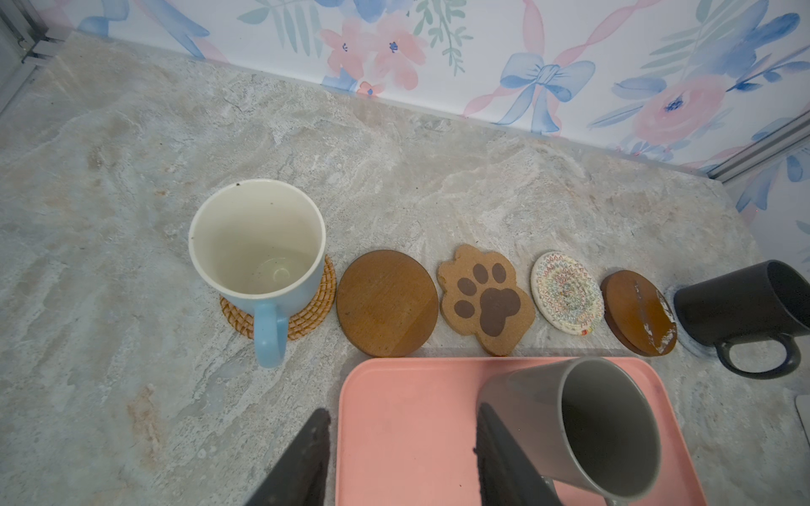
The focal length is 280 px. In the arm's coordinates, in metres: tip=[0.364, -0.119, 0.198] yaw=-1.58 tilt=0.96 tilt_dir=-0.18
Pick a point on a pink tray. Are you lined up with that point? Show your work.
Pink tray: pixel (417, 473)
Where the gripper would land, going straight down: (347, 420)
Offset right in the image ~ 0.064 m
Offset up in the image ~ -0.040 m
Image right, in the arm's axes = (cos(yaw), sin(yaw)) = (cos(-1.58), sin(-1.58)) = (-0.009, -1.000)
Image up, in the arm's axes = (-sin(yaw), cos(yaw)) = (1.000, -0.009)
Move = offset right * image right + offset up * image up = 0.064 * (-0.009, -1.000) + (-0.040) * (1.000, -0.009) = (-0.041, -0.064) m
Goal = tip + move = (0.364, -0.119) + (-0.041, -0.064) = (0.323, -0.183) m
Length of the move = sqrt((-0.041)**2 + (-0.064)**2) = 0.076 m
Lined up (within 0.02 m)? 0.076 >= 0.02, so no
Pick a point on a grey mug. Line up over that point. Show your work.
Grey mug: pixel (608, 425)
Where the gripper would land, going straight down: (347, 420)
Offset right in the image ~ 0.199 m
Offset up in the image ~ -0.006 m
Image right, in the arm's axes = (cos(yaw), sin(yaw)) = (cos(-1.58), sin(-1.58)) = (-0.009, -1.000)
Image up, in the arm's axes = (-sin(yaw), cos(yaw)) = (1.000, -0.009)
Move = offset right * image right + offset up * image up = 0.199 * (-0.009, -1.000) + (-0.006) * (1.000, -0.009) = (-0.008, -0.199) m
Goal = tip + move = (0.364, -0.119) + (-0.008, -0.199) = (0.356, -0.318) m
Length of the move = sqrt((-0.008)**2 + (-0.199)**2) = 0.199 m
Lined up before the move (within 0.02 m)? 0.199 >= 0.02, so no
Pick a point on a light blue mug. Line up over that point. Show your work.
Light blue mug: pixel (258, 245)
Where the gripper would land, going straight down: (347, 420)
Offset right in the image ~ -0.090 m
Offset up in the image ~ 0.130 m
Image right, in the arm's axes = (cos(yaw), sin(yaw)) = (cos(-1.58), sin(-1.58)) = (-0.009, -1.000)
Image up, in the arm's axes = (-sin(yaw), cos(yaw)) = (1.000, -0.009)
Move = offset right * image right + offset up * image up = -0.090 * (-0.009, -1.000) + 0.130 * (1.000, -0.009) = (0.131, 0.089) m
Goal = tip + move = (0.364, -0.119) + (0.131, 0.089) = (0.495, -0.030) m
Length of the move = sqrt(0.131**2 + 0.089**2) = 0.158 m
Lined up before the move (within 0.02 m)? 0.158 >= 0.02, so no
